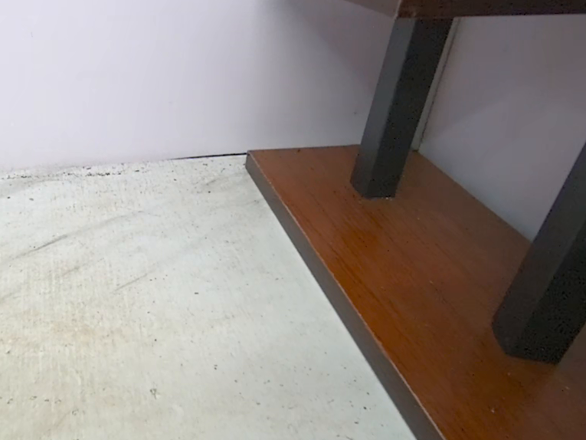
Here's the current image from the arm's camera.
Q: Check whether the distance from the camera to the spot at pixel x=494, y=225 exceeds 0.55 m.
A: No
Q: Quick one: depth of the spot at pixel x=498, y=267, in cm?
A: Maybe 38.4 cm.
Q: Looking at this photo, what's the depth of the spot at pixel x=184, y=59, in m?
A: That's 0.434 m.
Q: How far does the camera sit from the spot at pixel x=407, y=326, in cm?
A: 31.6 cm from the camera.
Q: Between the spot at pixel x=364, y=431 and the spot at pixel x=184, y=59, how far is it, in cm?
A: About 30.2 cm apart.
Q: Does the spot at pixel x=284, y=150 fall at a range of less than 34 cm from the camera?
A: No
